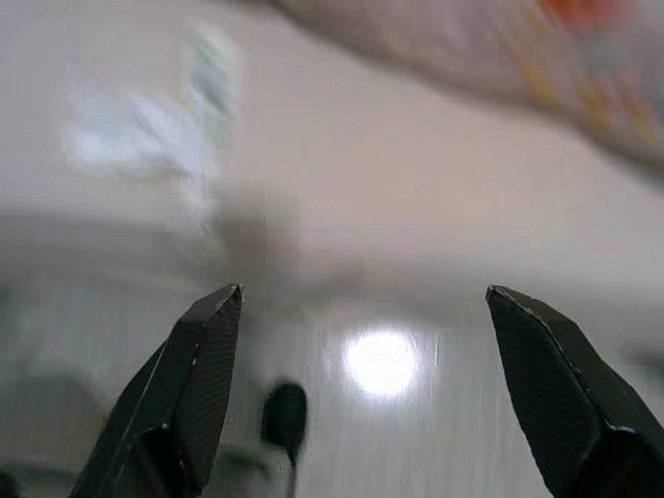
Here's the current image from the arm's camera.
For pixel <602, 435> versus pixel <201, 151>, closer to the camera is pixel <602, 435>.
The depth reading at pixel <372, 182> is 29.1 centimetres.
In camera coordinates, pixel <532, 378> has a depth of 8.7 centimetres.
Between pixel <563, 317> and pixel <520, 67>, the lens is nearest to pixel <563, 317>.
